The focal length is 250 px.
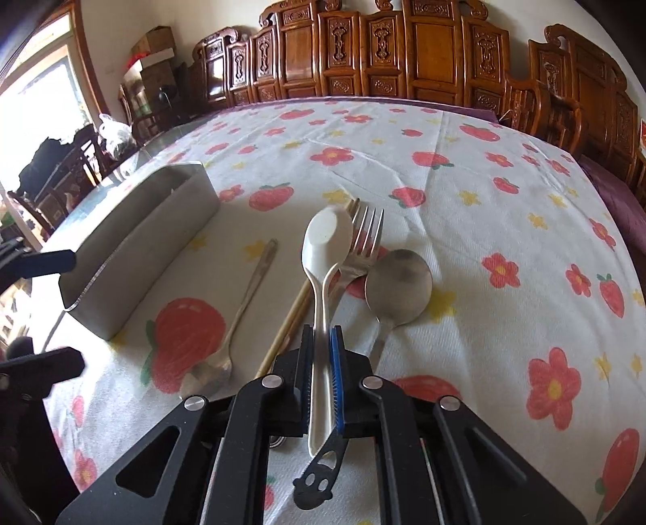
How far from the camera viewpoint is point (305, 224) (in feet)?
0.718

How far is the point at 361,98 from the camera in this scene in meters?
0.928

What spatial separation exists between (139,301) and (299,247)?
0.163m

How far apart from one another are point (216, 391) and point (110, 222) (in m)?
0.261

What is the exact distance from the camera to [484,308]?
0.141 meters

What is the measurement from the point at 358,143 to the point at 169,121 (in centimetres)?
184.6

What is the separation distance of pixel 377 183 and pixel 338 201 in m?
0.050

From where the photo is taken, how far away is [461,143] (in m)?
0.298

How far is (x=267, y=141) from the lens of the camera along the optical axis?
380 mm

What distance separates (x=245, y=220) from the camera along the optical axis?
0.238m

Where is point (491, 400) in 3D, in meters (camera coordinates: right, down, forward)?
(0.097, 0.073, 0.104)

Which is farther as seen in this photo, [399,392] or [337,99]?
[337,99]

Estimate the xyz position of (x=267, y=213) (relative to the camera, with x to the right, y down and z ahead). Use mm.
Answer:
(-53, -59, 238)

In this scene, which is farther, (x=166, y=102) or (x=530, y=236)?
(x=166, y=102)

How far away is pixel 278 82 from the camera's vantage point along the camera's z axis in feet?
3.674

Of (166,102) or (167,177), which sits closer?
(167,177)

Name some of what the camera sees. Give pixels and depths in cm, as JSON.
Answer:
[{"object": "white spoon", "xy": [325, 250], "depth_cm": 14.0}, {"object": "large steel spoon", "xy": [398, 289], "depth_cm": 15.5}, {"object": "small steel spoon", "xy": [238, 315], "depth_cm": 16.8}, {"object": "fork", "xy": [363, 246], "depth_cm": 18.7}, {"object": "steel tray", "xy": [133, 242], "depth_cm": 17.2}]

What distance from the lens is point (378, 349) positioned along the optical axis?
0.139m
